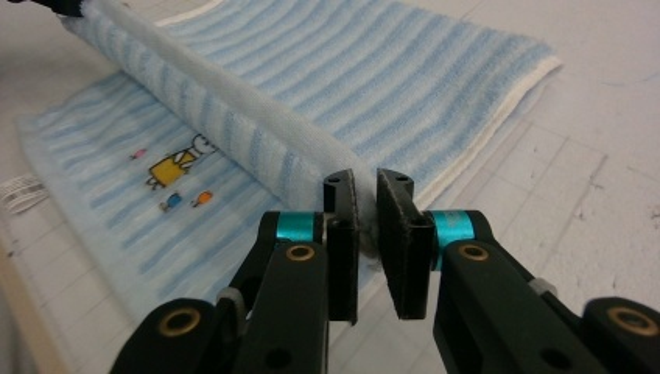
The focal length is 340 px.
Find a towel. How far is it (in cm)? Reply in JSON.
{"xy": [212, 155], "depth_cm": 19.9}
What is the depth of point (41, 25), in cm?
32.7
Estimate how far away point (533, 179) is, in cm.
17.0
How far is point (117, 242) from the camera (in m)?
0.167
